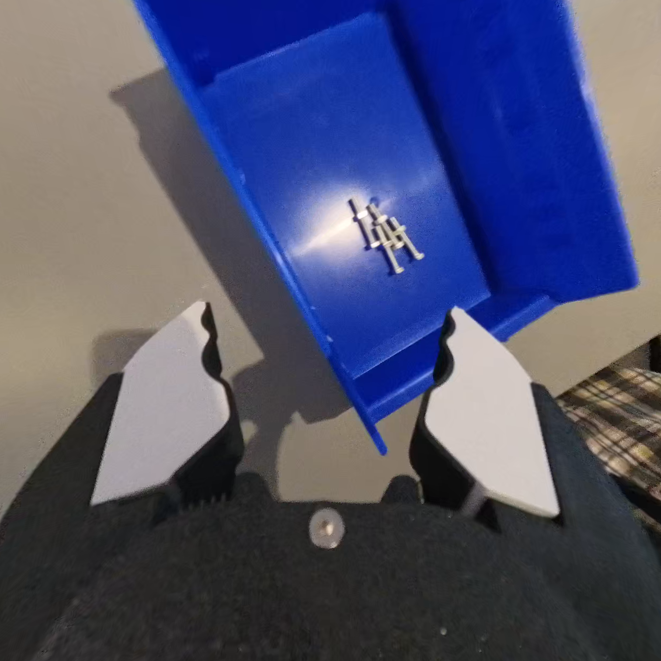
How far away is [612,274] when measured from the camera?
212mm

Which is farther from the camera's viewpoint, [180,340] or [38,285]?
[38,285]

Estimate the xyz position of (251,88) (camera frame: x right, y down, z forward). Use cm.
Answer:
(-5.9, -18.4, 22.0)

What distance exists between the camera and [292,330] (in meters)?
0.26

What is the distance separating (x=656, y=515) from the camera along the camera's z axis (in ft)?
1.01

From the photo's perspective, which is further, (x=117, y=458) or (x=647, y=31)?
(x=647, y=31)

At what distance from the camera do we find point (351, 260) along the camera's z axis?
0.26 metres

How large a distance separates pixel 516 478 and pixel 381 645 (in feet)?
0.13

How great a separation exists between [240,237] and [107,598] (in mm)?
226

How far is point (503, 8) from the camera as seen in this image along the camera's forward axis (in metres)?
0.18

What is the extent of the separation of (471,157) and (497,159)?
2.6 cm

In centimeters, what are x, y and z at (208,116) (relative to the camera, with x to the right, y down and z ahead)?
(-9.0, -16.0, 21.6)

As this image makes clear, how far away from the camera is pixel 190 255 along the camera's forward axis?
22.8cm

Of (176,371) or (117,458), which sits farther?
(176,371)

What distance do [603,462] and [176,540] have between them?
18.50 inches

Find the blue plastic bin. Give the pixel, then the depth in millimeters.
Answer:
(359, 153), 246 millimeters

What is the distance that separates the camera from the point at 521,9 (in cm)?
17.3

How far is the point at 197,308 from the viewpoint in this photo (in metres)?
0.11
